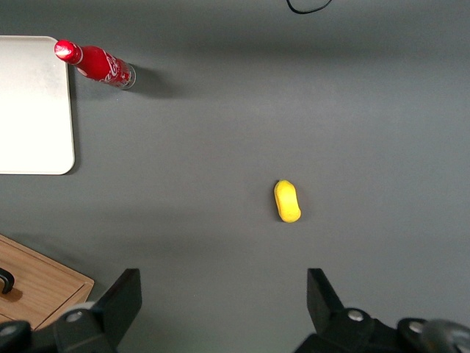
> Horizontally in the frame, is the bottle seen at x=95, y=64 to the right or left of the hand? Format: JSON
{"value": "left"}
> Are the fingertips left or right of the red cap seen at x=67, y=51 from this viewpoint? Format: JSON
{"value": "right"}
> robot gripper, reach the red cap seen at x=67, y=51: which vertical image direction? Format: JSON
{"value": "up"}
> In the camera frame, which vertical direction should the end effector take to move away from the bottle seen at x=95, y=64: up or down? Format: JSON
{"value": "down"}
